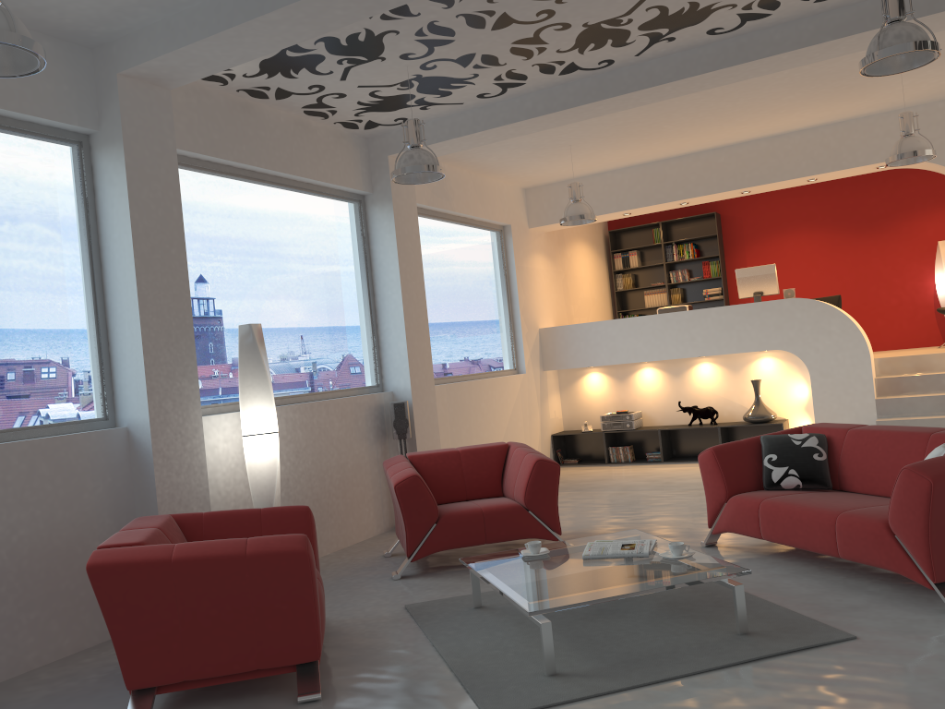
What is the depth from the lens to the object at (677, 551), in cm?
414.1
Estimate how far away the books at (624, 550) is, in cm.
436.3
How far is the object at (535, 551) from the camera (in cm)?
448.7
